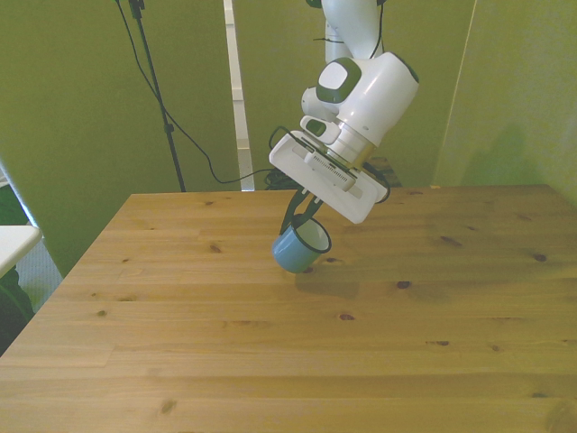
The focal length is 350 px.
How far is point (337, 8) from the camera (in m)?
0.691
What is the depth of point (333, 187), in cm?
60.3
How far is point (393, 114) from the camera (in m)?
0.551
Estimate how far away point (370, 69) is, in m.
0.558
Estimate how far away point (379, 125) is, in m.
0.556
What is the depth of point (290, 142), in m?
0.598
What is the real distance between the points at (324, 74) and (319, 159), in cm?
15.2
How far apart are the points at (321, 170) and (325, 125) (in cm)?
7.4
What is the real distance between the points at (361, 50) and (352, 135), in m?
0.282
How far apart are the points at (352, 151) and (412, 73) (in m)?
0.145
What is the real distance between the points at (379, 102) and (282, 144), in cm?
16.7
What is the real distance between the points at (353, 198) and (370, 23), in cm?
36.6
